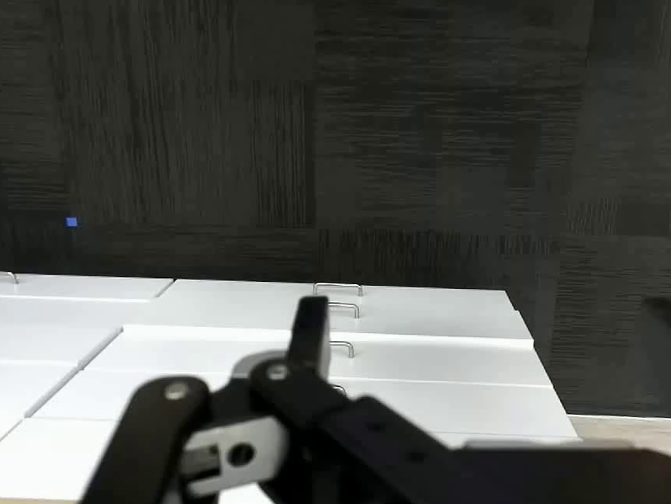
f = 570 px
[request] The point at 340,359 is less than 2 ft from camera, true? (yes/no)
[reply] No.
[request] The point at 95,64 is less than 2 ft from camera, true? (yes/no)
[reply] No.
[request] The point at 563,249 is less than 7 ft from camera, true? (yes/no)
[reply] Yes.
